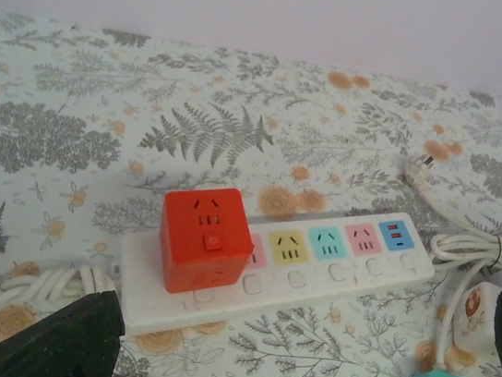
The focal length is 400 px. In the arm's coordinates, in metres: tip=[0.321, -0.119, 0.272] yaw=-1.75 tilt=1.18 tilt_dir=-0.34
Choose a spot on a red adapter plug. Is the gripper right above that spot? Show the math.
Red adapter plug: pixel (205, 231)
Where the gripper would land: below the image
Error right in the image ≈ -0.014 m
Error up in the image ≈ 0.120 m
Image right, in the arm's axes = (cos(yaw), sin(yaw)) = (cos(-1.75), sin(-1.75)) = (-0.178, -0.984)
Image up, in the arm's axes = (-sin(yaw), cos(yaw)) = (0.984, -0.178)
Move = error right * image right + error up * image up = -0.014 * (-0.178, -0.984) + 0.120 * (0.984, -0.178) = (0.121, -0.008) m
New position = tip + move = (0.321, -0.119) + (0.121, -0.008) = (0.442, -0.127) m
Distance to move = sqrt(0.121^2 + (-0.008)^2) = 0.121 m
Lined up (within 0.02 m)? 0.121 >= 0.02, so no
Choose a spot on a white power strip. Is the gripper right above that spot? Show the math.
White power strip: pixel (324, 259)
Where the gripper would land: below the image
Error right in the image ≈ 0.104 m
Error up in the image ≈ 0.148 m
Image right, in the arm's axes = (cos(yaw), sin(yaw)) = (cos(-1.75), sin(-1.75)) = (-0.178, -0.984)
Image up, in the arm's axes = (-sin(yaw), cos(yaw)) = (0.984, -0.178)
Move = error right * image right + error up * image up = 0.104 * (-0.178, -0.984) + 0.148 * (0.984, -0.178) = (0.127, -0.129) m
New position = tip + move = (0.321, -0.119) + (0.127, -0.129) = (0.448, -0.248) m
Distance to move = sqrt(0.127^2 + (-0.129)^2) = 0.181 m
Lined up (within 0.02 m)? 0.181 >= 0.02, so no
